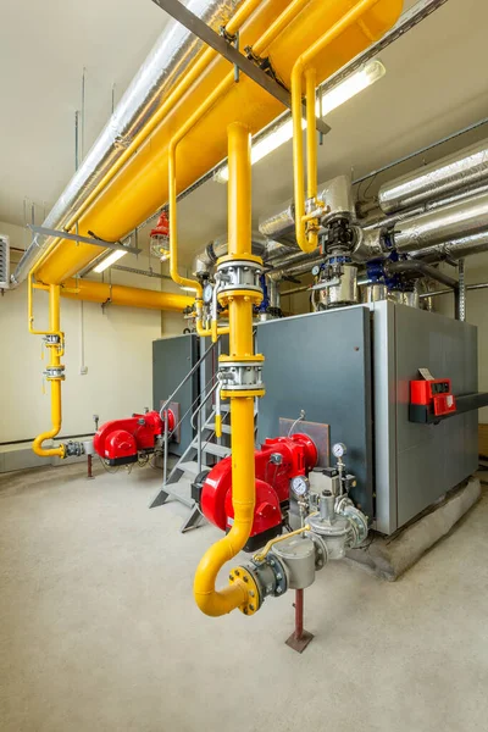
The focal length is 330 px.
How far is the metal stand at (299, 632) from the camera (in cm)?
150.6
